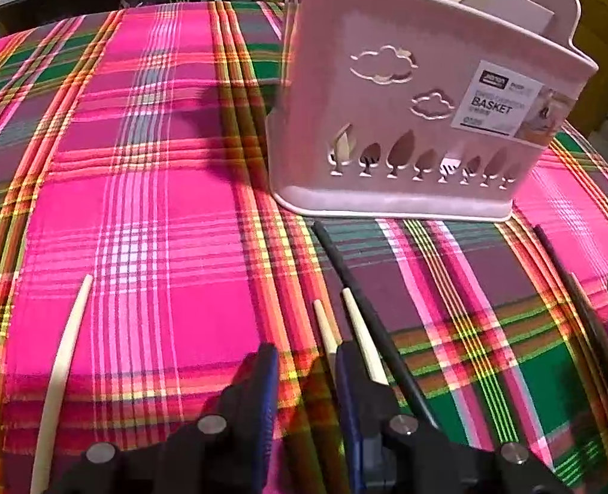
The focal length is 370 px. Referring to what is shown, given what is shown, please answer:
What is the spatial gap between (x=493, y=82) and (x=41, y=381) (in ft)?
0.696

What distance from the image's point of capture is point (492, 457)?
0.219ft

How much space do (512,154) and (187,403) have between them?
0.184 metres

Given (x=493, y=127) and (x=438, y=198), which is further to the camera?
(x=438, y=198)

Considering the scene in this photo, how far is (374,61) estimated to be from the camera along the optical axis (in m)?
0.120

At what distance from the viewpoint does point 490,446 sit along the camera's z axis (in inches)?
4.51

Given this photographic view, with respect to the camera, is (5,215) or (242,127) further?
(242,127)

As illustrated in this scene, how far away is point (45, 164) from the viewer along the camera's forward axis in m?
0.171

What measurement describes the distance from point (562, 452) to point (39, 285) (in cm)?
23.8

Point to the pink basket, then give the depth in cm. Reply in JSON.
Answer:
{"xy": [419, 105], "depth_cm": 13.8}

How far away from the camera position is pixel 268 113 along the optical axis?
8.97 inches

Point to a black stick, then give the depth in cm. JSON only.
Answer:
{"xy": [373, 323], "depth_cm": 14.1}

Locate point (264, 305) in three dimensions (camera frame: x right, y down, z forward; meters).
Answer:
(-0.015, 0.022, 0.141)

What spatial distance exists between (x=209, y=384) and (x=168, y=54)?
11.07 inches

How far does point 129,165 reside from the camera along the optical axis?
18.0 cm

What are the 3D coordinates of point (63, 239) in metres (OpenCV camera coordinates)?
(-0.110, -0.004, 0.144)

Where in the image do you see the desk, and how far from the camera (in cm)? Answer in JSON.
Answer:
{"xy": [167, 219], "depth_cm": 16.0}

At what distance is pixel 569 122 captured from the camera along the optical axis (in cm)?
144.8

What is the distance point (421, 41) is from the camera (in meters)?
0.114

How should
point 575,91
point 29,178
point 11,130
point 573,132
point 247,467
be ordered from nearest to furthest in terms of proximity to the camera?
point 247,467 < point 575,91 < point 29,178 < point 11,130 < point 573,132
